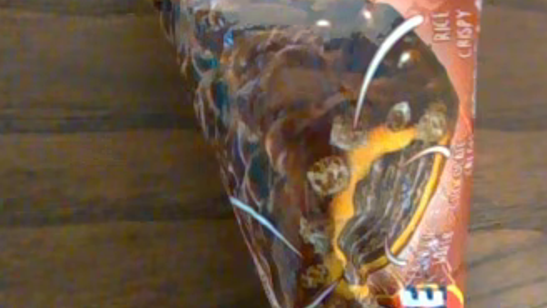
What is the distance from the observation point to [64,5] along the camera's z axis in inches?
3.36

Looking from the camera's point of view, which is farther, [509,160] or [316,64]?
[509,160]

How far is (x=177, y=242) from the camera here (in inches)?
3.55

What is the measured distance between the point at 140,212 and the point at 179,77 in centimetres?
2.2

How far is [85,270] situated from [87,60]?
0.032m

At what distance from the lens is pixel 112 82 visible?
8.7 centimetres

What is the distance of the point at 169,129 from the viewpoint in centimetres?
9.0

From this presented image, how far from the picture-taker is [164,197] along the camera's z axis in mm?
90

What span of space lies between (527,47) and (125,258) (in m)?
0.087

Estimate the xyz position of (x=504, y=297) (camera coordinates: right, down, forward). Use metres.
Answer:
(0.048, 0.030, 0.107)

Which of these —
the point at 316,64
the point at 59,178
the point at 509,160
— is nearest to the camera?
the point at 316,64

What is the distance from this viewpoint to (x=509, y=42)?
0.346 ft

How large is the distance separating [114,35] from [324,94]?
3.9cm

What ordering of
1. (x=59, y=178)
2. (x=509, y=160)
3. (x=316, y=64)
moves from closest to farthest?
1. (x=316, y=64)
2. (x=59, y=178)
3. (x=509, y=160)

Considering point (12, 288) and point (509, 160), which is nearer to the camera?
point (12, 288)

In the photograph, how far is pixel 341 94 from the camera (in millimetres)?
65

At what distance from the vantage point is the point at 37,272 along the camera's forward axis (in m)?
0.085

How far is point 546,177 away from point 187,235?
0.244 feet

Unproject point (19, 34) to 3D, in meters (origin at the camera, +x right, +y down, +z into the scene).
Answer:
(-0.037, -0.017, 0.084)

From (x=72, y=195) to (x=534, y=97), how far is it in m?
0.089

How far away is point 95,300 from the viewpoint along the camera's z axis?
0.087 meters

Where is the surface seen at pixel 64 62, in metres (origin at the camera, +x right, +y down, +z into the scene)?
(-0.031, -0.014, 0.086)
